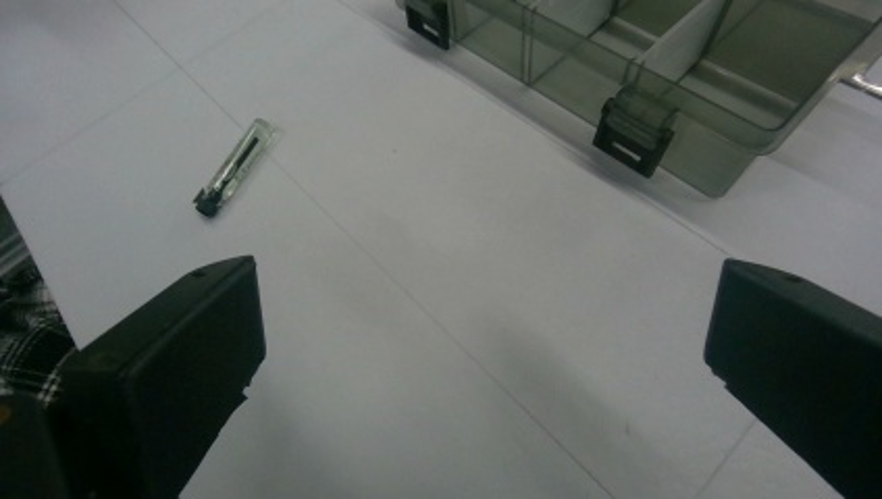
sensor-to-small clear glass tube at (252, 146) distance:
21.2 centimeters
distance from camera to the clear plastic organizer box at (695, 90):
19.8 centimeters
